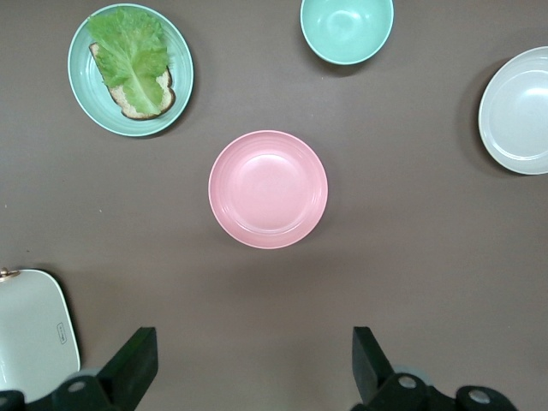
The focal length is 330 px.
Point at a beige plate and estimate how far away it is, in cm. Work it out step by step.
Position in the image: (517, 110)
Opposite edges: (512, 58), (512, 170)
Size in pixels = 170 - 58 = 112 px
True size ≈ 17.3 cm
Distance = focal length · true size / size in pixels = 330 · 17.3 / 112 = 51.0 cm
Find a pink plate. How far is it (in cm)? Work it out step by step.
Position in the image: (268, 189)
Opposite edges: (208, 189), (328, 189)
Size in pixels = 328 - 208 = 120 px
True size ≈ 19.9 cm
Distance = focal length · true size / size in pixels = 330 · 19.9 / 120 = 54.7 cm
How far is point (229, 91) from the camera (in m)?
0.549
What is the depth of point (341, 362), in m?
0.623
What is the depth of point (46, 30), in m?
0.537
